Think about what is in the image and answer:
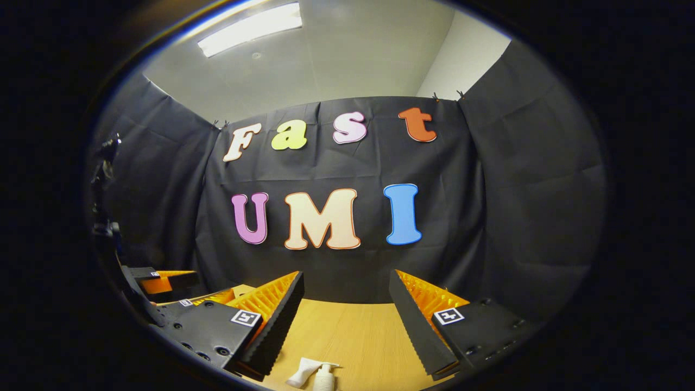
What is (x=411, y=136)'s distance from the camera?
0.917m

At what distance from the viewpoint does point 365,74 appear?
1991 mm

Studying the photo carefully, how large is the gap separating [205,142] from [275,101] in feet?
6.894

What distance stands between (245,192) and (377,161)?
82.7 centimetres

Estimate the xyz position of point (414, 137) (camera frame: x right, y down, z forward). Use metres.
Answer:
(0.395, -0.423, 0.911)

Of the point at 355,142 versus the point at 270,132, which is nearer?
the point at 355,142

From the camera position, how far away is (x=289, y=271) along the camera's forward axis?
2.754ft

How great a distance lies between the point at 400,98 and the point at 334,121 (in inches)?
20.51

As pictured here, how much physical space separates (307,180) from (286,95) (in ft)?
8.557

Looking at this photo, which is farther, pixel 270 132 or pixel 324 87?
pixel 324 87

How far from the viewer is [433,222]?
0.787 m

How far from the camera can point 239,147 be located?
108.5 cm

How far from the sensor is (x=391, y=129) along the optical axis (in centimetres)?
95.7

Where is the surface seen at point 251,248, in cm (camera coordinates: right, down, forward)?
(-57.0, 32.4, 88.2)

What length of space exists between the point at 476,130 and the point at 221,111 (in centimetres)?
412.4

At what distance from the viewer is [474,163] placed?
788 millimetres

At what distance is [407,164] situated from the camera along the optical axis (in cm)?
88.3

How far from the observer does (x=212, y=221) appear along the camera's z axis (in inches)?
37.56

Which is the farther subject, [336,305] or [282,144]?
[282,144]

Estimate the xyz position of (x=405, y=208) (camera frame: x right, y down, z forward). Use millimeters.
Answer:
(289, 48, 829)

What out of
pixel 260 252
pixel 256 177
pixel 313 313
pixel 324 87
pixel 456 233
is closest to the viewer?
pixel 313 313

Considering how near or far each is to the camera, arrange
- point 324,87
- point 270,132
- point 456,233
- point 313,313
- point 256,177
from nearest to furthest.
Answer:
point 313,313 → point 456,233 → point 256,177 → point 270,132 → point 324,87

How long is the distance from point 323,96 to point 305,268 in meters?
3.033
